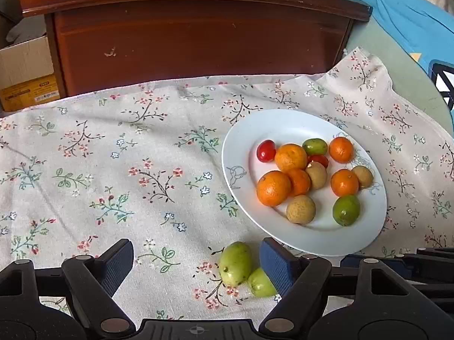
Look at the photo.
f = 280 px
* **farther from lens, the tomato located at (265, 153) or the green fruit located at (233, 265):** the tomato
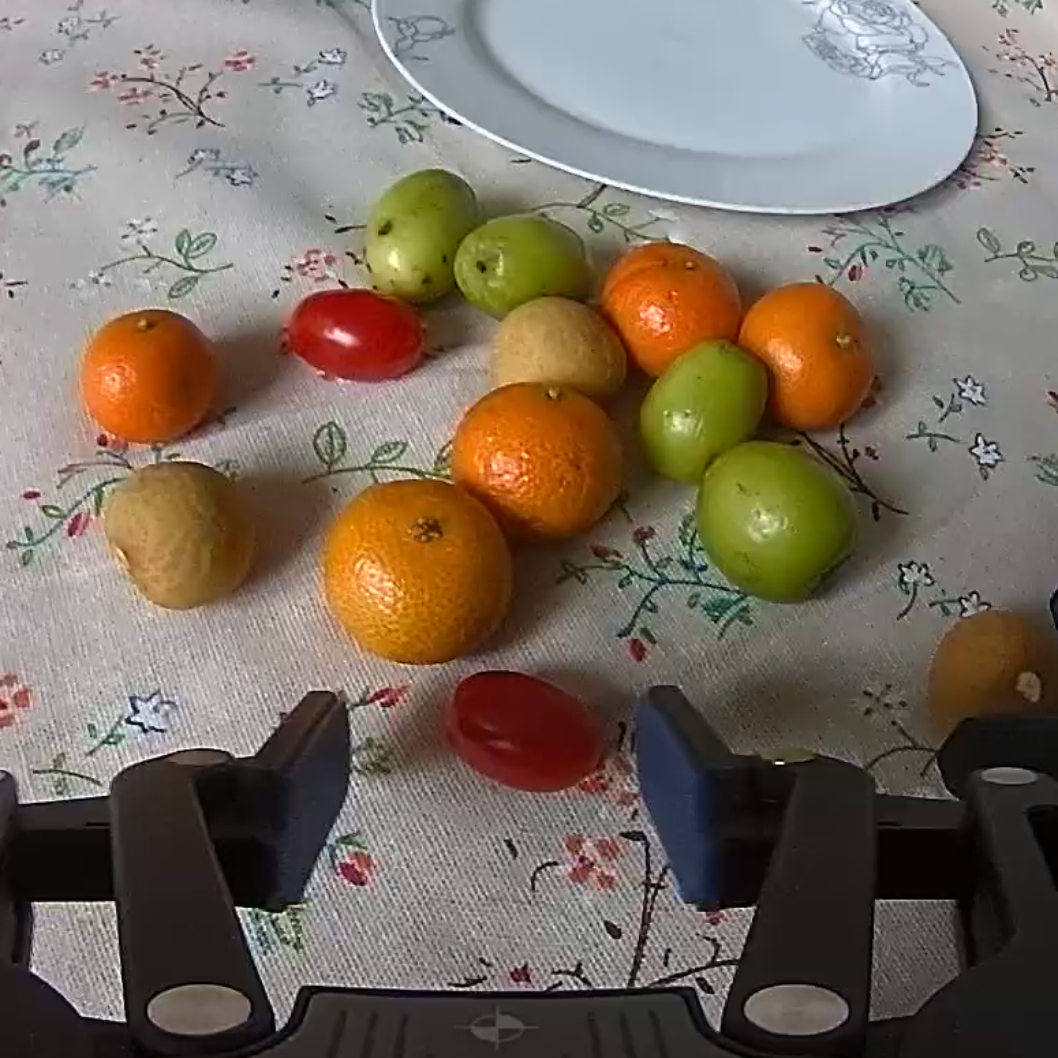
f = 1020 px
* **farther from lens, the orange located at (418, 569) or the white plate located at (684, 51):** the white plate
